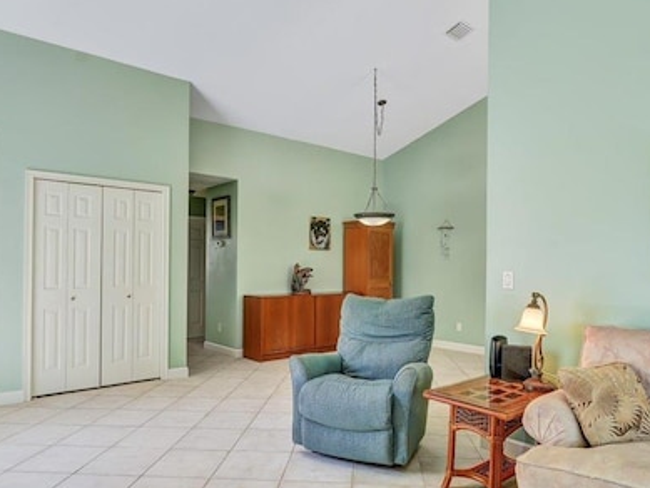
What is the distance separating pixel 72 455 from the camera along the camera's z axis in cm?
295

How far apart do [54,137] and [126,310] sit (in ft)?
5.72

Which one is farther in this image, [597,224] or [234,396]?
[234,396]

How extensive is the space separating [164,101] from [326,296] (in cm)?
324

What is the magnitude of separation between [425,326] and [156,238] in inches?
123

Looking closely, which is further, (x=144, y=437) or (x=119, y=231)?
(x=119, y=231)

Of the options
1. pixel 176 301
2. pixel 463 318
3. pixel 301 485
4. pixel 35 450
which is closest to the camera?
pixel 301 485

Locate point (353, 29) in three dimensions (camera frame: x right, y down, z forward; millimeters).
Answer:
(287, -2092, 4604)

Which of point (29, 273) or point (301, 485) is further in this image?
point (29, 273)

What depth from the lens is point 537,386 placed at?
2503mm

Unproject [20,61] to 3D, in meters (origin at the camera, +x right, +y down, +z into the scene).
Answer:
(-2.65, -1.58, 4.16)

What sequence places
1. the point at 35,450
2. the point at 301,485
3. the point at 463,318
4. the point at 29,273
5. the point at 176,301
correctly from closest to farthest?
the point at 301,485
the point at 35,450
the point at 29,273
the point at 176,301
the point at 463,318

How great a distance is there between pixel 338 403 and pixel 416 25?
12.4ft

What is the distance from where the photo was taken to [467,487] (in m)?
2.52

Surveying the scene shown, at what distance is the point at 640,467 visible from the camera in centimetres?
166

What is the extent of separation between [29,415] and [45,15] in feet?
10.8

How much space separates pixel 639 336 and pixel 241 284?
473cm

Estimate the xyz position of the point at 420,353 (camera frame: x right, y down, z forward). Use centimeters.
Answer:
(66, 77, 310)

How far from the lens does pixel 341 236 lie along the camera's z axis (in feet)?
23.4

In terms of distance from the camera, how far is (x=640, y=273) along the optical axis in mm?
2495

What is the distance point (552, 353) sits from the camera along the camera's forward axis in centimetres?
279

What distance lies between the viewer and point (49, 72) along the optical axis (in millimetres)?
4284

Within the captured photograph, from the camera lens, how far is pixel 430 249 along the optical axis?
22.9 ft
